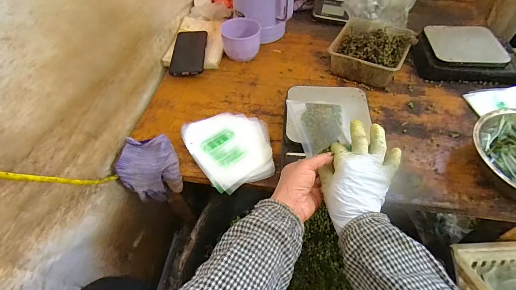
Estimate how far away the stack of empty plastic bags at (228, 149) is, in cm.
51.7
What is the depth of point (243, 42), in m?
0.661
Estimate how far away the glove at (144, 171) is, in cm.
52.4
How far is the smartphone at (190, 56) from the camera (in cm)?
69.4
